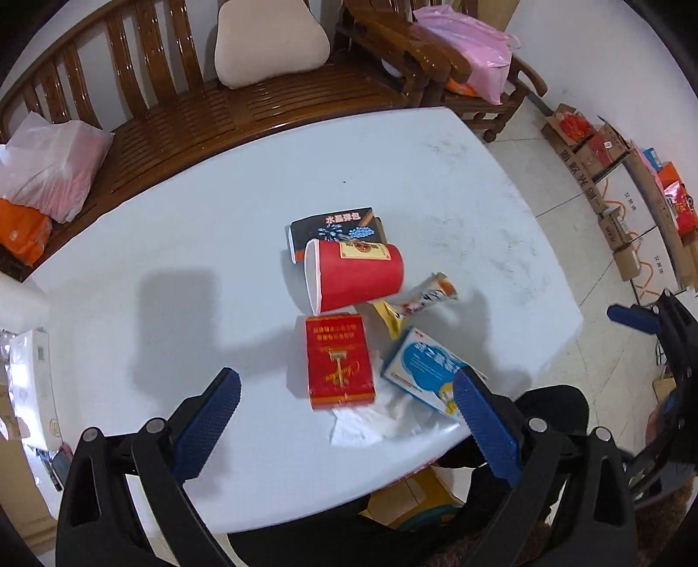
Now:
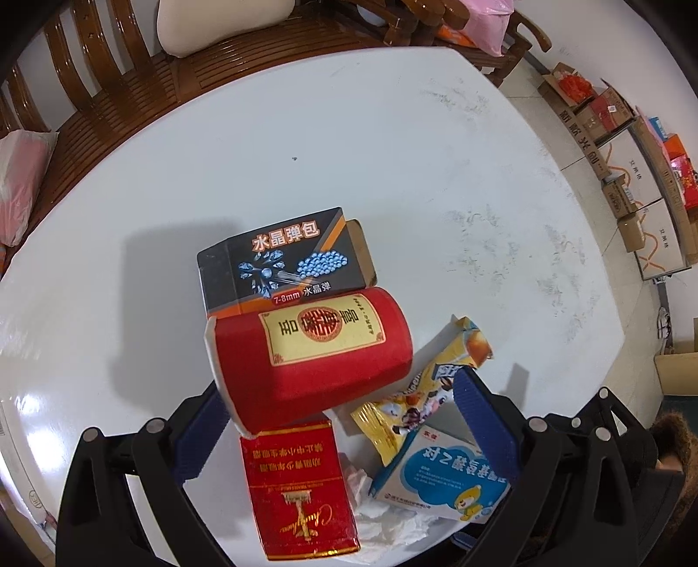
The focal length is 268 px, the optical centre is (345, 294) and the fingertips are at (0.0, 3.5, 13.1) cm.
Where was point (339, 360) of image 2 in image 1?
[370, 263]
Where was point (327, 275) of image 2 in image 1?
[363, 238]
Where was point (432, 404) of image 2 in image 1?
[418, 304]
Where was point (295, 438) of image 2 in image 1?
[340, 321]
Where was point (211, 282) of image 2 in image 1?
[300, 236]
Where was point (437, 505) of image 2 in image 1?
[426, 390]
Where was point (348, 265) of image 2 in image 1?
[374, 234]
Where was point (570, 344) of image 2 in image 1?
[523, 306]
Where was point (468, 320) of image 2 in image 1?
[441, 273]
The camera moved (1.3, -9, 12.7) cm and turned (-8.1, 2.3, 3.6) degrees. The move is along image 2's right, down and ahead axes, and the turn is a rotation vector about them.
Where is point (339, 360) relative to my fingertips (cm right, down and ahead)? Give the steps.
Match in image 1: (370, 263)
Lens distortion: small
Corrected for the turn = (370, 263) rotated by (8.1, -2.3, -3.6) degrees = (356, 223)
Disparity in y = 223 − 360 = -137 px
Pixels from centre = 223 − 294 = -71 px
Depth = (focal length × move down − pixels from centre × move ahead) / disparity = (268 × (-9) − (-71) × 12.7) / (-137) = (-2412 − (-901.7)) / (-137) = -1510.3 / (-137) = 11.0 cm
Right of the camera = (x − centre x) × depth / focal length = (339 − 345) × 11.0 / 268 = -0.2 cm
Down from the camera = (y − centre y) × depth / focal length = (360 − 294) × 11.0 / 268 = 2.7 cm
Offset = (right, down, depth) − fingertips = (-0.2, 2.7, 11.0) − (0.0, 3.5, 13.1) = (-0.2, -0.8, -2.1) cm
Would closing now pinch that exact spot? maybe
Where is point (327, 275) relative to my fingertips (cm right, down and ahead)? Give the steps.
Match in image 1: (363, 238)
Lens distortion: small
Corrected for the turn = (363, 238) rotated by (8.1, -2.3, -3.6) degrees = (348, 196)
Disparity in y = 196 − 275 = -79 px
Pixels from centre = 196 − 294 = -98 px
Depth = (focal length × move down − pixels from centre × move ahead) / disparity = (268 × (-9) − (-98) × 12.7) / (-79) = (-2412 − (-1244.6)) / (-79) = -1167.4 / (-79) = 14.8 cm
Right of the camera = (x − centre x) × depth / focal length = (327 − 345) × 14.8 / 268 = -1.0 cm
Down from the camera = (y − centre y) × depth / focal length = (275 − 294) × 14.8 / 268 = -1.0 cm
Offset = (right, down, depth) − fingertips = (-1.0, -1.0, 14.8) − (0.0, 3.5, 13.1) = (-1.0, -4.5, 1.7) cm
Would closing now pinch that exact spot? no
